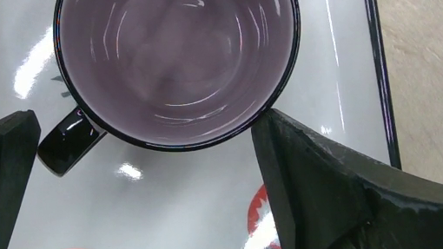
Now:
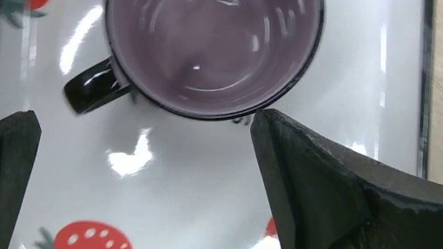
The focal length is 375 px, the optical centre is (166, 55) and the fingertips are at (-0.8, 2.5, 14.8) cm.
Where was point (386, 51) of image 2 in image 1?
[331, 8]
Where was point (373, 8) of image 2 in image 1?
out of view
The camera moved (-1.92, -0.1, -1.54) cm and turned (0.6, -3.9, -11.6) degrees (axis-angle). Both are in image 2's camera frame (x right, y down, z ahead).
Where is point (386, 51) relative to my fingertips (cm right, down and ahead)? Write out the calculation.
Match in image 1: (331, 8)
Lens distortion: small
Without the rotation = (331, 8) rotated by (-0.6, 3.9, 11.6) degrees = (368, 48)
Disparity in x = 368 - 386 = -18 px
Pixels from centre = 368 - 166 = 202 px
Depth = (focal length * move right - pixels from centre * move ahead) / disparity = (375 * (-1.92) - 202 * (-1.54)) / (-18) = (-720 - (-311.08)) / (-18) = -408.92 / (-18) = 22.7 cm
Right of the camera ~ 13.5 cm
Down from the camera ~ -0.3 cm
From the fingertips = (right, down, depth) - fingertips = (13.5, -0.3, 22.7) - (-0.8, 2.5, 14.8) = (14.3, -2.8, 7.9) cm
Between the fingers? no
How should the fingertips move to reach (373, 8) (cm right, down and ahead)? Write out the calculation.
Match in image 1: out of view, so can't triangulate
Depth ~ 22.6 cm
Right of the camera = (x - centre x) * depth / focal length = (373 - 166) * 22.6 / 375 = 12.5 cm
Down from the camera = (y - centre y) * depth / focal length = (8 - 55) * 22.6 / 375 = -2.8 cm
From the fingertips = (right, down, depth) - fingertips = (12.5, -2.8, 22.6) - (-0.8, 2.5, 14.8) = (13.3, -5.3, 7.8) cm
Between the fingers? no
